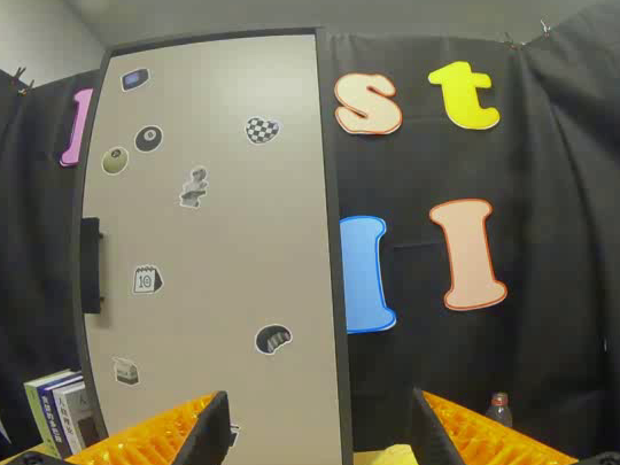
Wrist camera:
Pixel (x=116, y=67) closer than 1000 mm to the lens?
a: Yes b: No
a
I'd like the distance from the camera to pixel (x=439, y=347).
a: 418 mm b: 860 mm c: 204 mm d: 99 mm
b
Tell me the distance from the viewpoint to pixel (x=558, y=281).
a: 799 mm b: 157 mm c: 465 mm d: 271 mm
a
